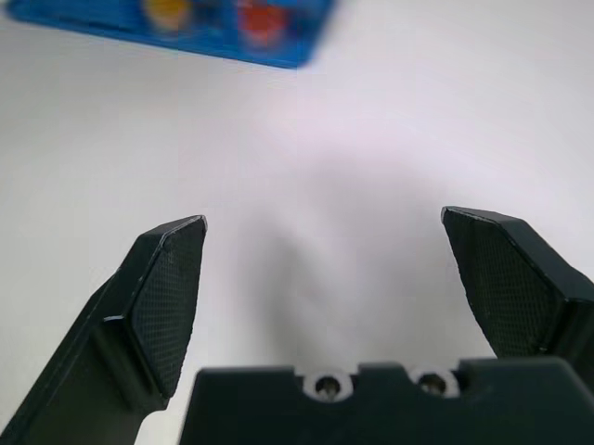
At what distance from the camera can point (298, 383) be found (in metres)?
0.054

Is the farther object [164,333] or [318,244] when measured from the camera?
[318,244]

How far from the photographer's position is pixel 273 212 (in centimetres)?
17.2

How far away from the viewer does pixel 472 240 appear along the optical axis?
87 millimetres

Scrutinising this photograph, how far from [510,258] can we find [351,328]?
82mm

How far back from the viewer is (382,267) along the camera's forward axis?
0.509 feet

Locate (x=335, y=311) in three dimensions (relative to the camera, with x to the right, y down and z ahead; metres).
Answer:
(0.017, 0.036, 0.148)

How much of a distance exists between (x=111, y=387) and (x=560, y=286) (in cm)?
7.7

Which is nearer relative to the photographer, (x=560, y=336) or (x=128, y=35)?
(x=560, y=336)

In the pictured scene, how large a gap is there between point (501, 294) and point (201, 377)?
0.061 m

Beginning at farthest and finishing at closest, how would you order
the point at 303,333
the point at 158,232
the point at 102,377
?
the point at 303,333, the point at 158,232, the point at 102,377

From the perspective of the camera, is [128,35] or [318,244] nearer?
[318,244]

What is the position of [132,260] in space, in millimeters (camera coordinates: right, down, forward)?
(-31, 8, 70)

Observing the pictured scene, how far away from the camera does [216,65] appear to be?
0.791ft

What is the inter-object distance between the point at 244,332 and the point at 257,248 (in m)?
0.037

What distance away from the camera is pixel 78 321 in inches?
2.38

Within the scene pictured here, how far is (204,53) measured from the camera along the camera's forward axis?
0.807 ft

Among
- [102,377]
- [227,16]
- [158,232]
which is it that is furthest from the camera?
[227,16]

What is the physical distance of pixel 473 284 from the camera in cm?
8.8

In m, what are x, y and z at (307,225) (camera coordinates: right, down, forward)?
(0.007, 0.002, 0.170)

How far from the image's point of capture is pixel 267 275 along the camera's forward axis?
0.509 ft

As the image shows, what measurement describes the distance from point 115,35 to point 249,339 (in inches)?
9.20

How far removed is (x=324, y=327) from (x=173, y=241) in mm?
85
